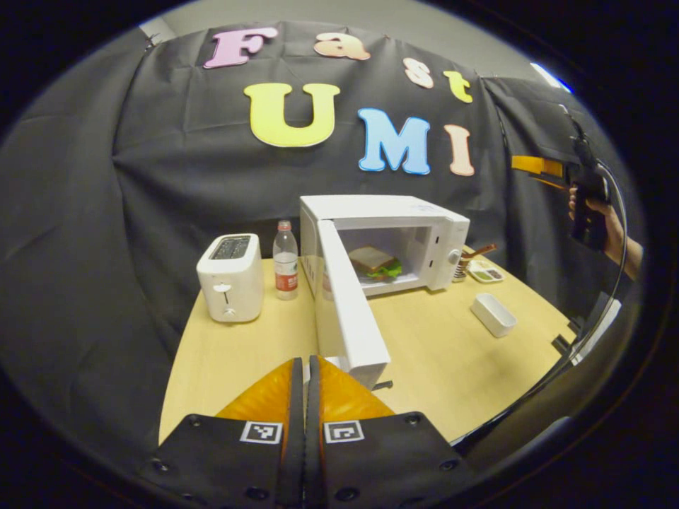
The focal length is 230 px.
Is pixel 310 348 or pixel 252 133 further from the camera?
pixel 252 133

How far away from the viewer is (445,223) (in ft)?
1.92

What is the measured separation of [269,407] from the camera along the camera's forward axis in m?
0.07

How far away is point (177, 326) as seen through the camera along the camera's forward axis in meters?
0.79

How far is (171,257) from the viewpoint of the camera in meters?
0.67

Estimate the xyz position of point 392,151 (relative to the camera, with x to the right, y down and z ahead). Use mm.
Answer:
(230, -475, 826)

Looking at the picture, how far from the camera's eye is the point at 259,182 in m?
0.69

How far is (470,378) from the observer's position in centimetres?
36.4

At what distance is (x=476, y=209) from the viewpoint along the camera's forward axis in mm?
1032

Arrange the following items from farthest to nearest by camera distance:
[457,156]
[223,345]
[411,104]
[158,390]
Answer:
[457,156] → [411,104] → [158,390] → [223,345]

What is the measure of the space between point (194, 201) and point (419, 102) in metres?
1.05

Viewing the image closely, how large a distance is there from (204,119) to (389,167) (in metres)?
0.73

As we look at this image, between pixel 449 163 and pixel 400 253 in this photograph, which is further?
pixel 449 163

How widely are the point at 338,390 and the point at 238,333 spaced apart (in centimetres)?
45.7

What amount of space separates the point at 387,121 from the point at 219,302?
0.94 meters

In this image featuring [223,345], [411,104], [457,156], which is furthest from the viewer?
[457,156]

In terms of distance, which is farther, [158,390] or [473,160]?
[473,160]

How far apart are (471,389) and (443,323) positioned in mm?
241

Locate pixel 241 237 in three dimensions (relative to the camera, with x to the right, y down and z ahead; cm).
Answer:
(-27.8, -5.8, 60.2)

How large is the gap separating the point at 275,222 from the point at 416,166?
66.3 centimetres

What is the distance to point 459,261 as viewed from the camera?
72.0 cm

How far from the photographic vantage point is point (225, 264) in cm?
44.8

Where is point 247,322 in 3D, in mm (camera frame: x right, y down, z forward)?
(-225, 193, 508)
